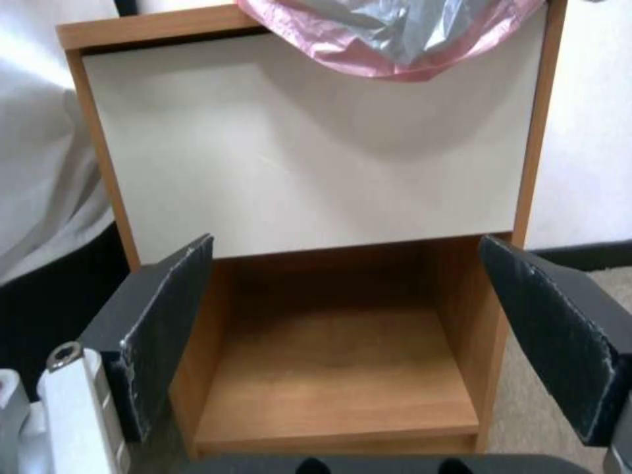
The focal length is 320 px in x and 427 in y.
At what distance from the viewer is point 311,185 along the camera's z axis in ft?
0.935

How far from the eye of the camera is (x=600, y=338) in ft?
0.241

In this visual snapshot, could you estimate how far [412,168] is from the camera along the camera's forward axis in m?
0.277

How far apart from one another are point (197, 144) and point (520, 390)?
0.555 metres

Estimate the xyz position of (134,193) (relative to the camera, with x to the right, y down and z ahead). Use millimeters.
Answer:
(-166, -30, 293)

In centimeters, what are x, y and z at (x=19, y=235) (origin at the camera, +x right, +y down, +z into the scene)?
(-24.5, -0.1, 26.3)

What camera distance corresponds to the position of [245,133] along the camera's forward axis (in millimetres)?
269

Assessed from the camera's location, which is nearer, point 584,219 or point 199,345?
point 199,345

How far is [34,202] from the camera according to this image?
279mm

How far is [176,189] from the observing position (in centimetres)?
28.9

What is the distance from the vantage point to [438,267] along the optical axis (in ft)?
1.738

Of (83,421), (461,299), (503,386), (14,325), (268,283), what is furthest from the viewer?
(268,283)

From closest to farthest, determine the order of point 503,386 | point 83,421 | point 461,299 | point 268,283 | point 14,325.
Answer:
point 83,421 → point 14,325 → point 461,299 → point 503,386 → point 268,283

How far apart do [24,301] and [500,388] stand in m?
0.624

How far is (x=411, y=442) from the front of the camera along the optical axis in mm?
410

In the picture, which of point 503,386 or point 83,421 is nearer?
point 83,421

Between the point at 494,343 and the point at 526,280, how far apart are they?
30.4cm

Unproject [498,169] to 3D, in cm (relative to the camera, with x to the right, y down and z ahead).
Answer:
(15.9, -4.4, 27.6)

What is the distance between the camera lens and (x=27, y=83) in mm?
281

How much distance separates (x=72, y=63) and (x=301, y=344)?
398 millimetres

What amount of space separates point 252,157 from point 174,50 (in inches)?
3.33

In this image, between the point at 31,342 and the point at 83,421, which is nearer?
the point at 83,421

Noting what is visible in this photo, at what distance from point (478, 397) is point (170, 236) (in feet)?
1.280
